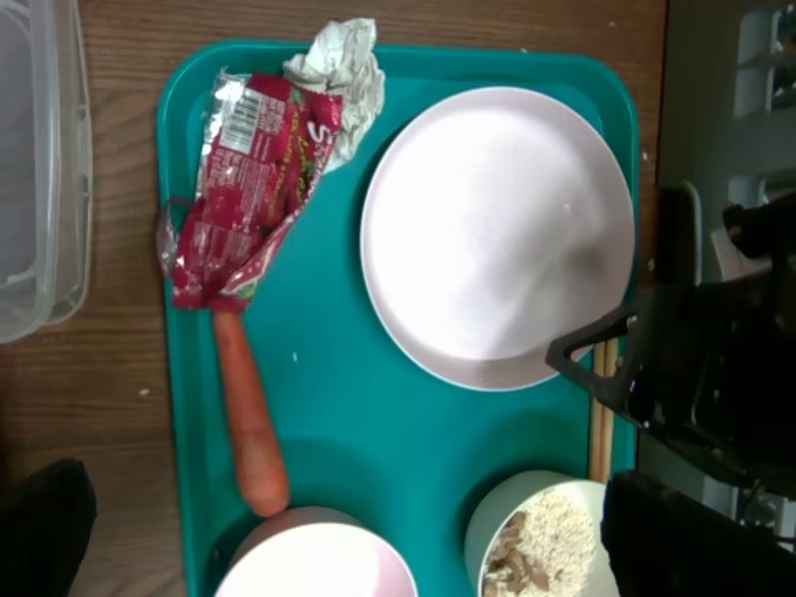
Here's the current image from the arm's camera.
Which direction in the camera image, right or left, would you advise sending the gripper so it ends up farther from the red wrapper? Right
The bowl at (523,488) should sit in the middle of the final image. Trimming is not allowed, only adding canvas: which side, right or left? Right
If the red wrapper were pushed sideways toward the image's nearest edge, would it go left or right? Left
